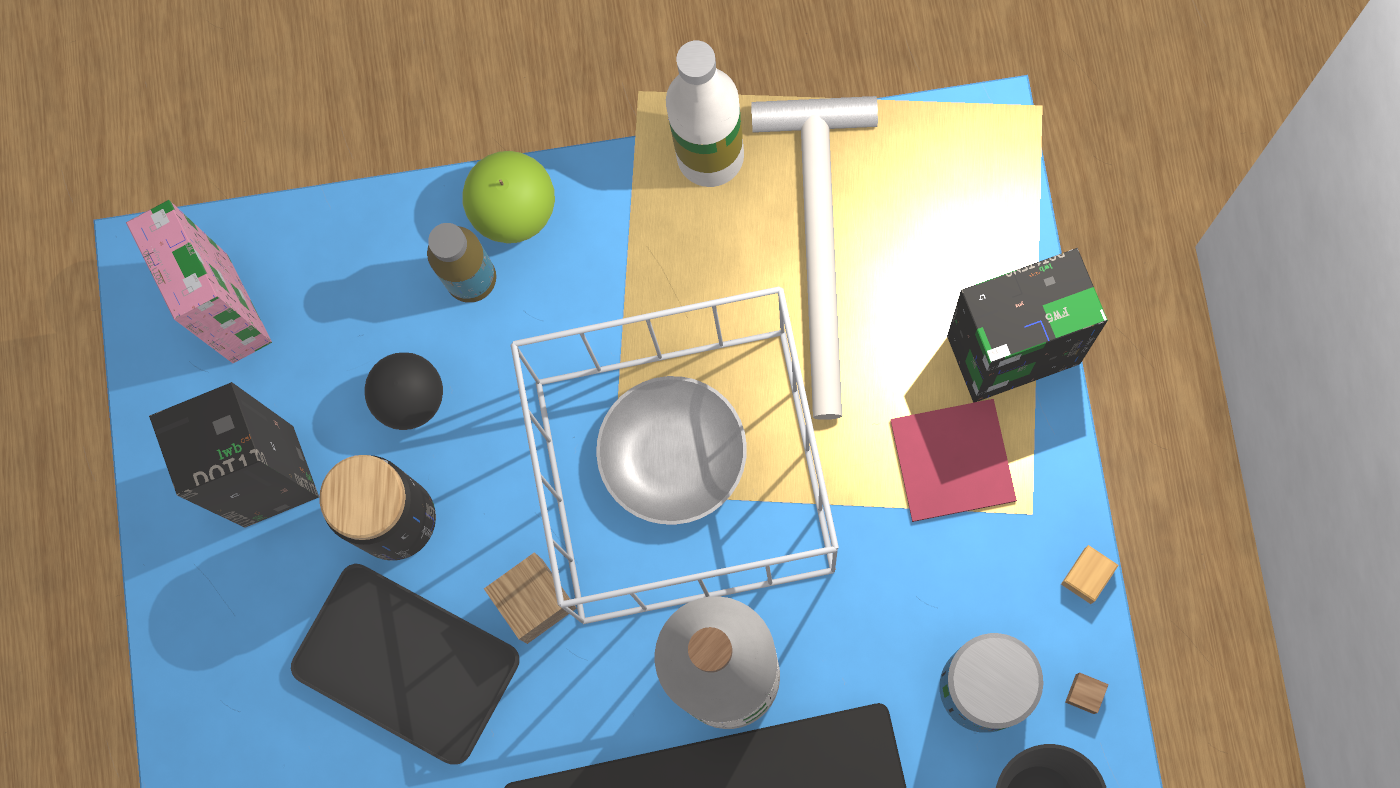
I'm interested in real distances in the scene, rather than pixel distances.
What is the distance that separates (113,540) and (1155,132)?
142.6 centimetres

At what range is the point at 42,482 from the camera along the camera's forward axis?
8.174 ft

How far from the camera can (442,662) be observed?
1.65 metres

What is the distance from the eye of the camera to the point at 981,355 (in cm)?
154.9

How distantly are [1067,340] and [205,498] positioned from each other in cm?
69.4

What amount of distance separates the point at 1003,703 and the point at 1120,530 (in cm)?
93.5

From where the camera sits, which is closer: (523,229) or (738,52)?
(523,229)

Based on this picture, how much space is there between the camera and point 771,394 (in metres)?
1.69

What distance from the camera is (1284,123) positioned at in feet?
6.60

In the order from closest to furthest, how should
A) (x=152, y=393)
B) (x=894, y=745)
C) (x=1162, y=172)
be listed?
(x=894, y=745)
(x=152, y=393)
(x=1162, y=172)

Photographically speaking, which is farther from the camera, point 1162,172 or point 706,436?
point 1162,172

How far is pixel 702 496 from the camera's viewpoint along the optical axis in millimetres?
1664

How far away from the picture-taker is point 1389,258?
1756mm

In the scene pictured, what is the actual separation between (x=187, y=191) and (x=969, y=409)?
1.30 meters

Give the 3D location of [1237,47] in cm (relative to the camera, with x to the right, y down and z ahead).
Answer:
(69.4, -44.8, 252.2)

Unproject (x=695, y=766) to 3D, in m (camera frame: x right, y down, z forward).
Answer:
(-0.004, 0.308, 1.617)

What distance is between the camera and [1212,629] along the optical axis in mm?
2376
